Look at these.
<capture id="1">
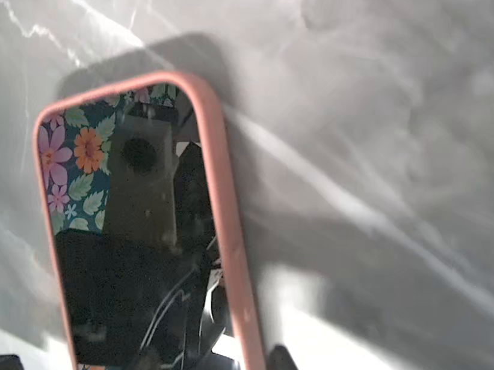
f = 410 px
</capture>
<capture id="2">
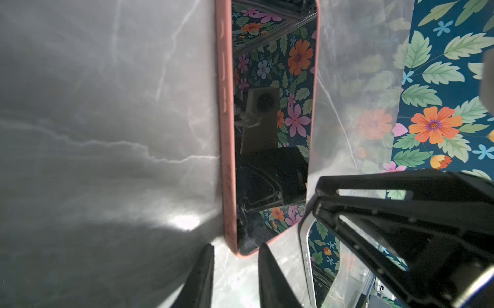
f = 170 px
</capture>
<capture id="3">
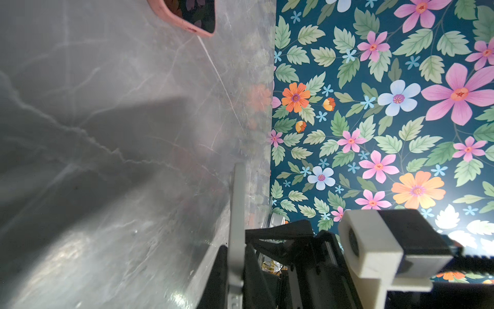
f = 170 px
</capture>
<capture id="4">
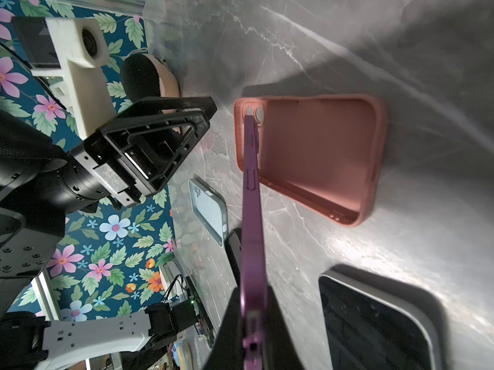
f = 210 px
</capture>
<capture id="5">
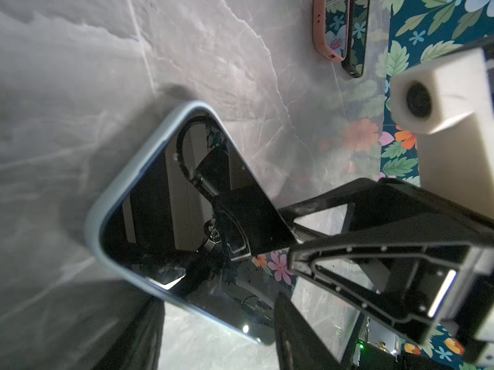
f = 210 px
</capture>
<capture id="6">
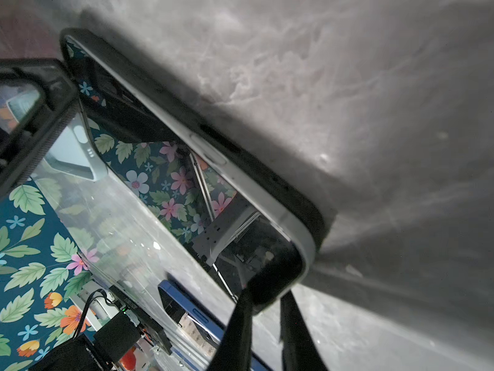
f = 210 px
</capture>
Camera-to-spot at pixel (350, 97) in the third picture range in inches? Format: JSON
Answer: {"result_in": 20.0}
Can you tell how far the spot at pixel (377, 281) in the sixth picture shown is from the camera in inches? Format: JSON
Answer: {"result_in": 2.8}
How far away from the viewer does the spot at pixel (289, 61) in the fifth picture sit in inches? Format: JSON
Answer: {"result_in": 6.9}
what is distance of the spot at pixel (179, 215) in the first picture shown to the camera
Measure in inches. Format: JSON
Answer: {"result_in": 4.5}
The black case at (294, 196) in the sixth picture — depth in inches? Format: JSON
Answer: {"result_in": 2.9}
